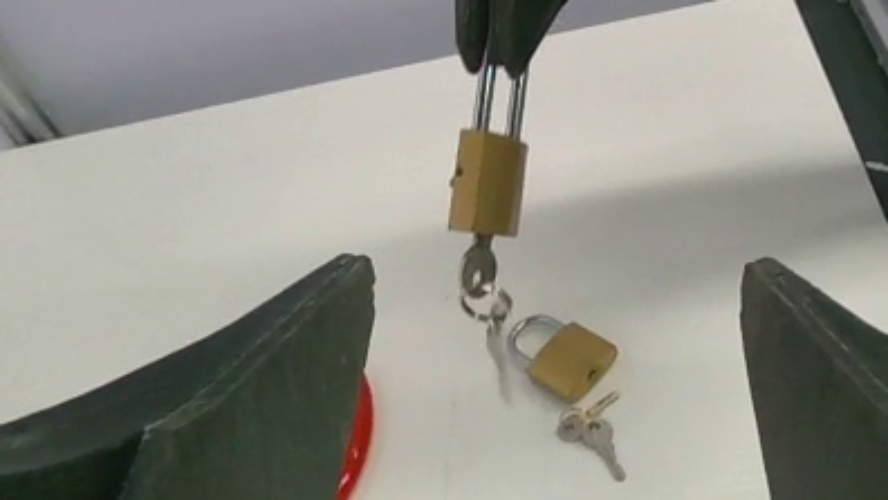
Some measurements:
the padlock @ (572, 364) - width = 0.038 m.
